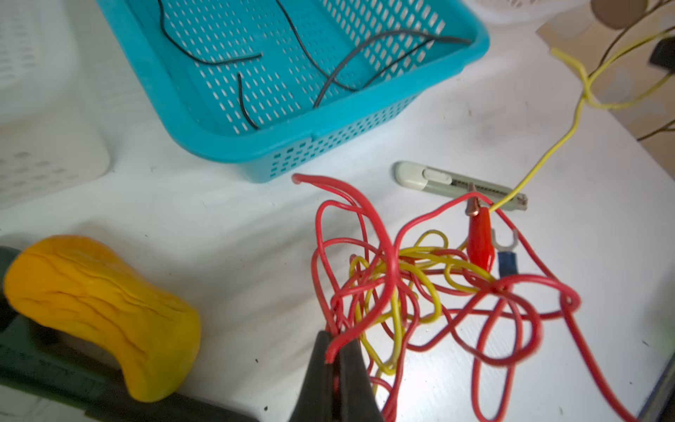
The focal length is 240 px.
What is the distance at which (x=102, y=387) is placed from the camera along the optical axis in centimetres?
14.3

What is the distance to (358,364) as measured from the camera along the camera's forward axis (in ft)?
0.24

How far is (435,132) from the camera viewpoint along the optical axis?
29.8 cm

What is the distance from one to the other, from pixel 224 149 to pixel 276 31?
26.0cm

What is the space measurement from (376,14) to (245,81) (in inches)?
6.47

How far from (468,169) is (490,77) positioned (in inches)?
7.21

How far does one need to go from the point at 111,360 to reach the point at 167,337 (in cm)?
6.0

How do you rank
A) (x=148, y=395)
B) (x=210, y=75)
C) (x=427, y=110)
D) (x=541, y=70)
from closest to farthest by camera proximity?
(x=148, y=395), (x=210, y=75), (x=427, y=110), (x=541, y=70)

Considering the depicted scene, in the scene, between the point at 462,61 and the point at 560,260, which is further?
the point at 560,260

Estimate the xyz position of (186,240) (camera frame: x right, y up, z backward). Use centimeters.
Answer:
(-12.3, -2.3, -19.3)

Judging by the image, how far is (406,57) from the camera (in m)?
0.26

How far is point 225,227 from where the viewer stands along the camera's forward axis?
0.20m

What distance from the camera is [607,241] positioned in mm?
295

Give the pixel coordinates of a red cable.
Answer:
[345, 338]

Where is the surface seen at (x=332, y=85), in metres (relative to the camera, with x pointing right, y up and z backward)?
(-0.006, 0.141, -0.283)

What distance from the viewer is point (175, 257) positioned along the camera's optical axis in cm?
18.7

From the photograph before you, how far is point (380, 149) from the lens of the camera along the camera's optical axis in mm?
269

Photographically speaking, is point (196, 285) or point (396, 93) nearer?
point (396, 93)
